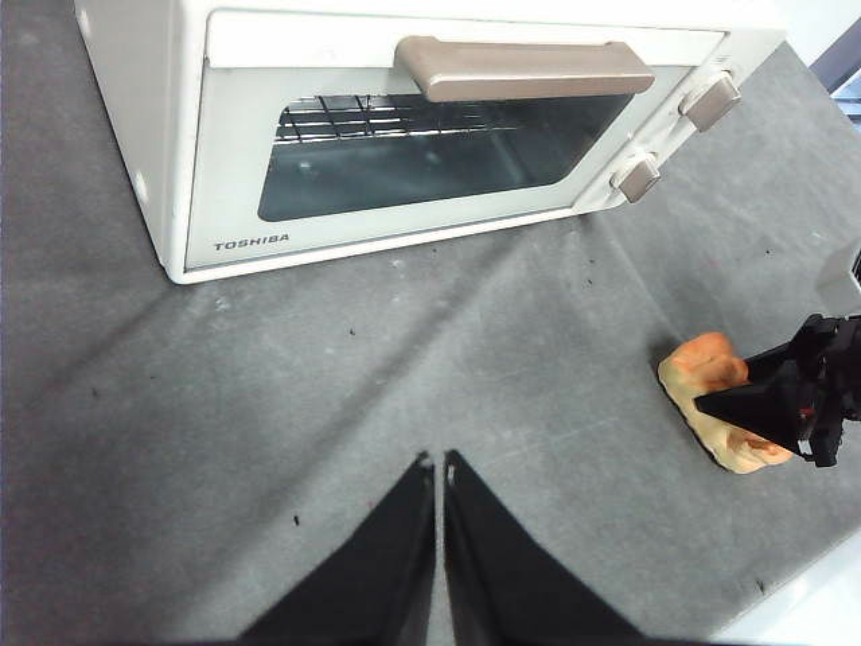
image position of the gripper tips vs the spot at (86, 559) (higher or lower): higher
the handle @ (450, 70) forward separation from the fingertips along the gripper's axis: 143 mm
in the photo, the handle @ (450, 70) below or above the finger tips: above
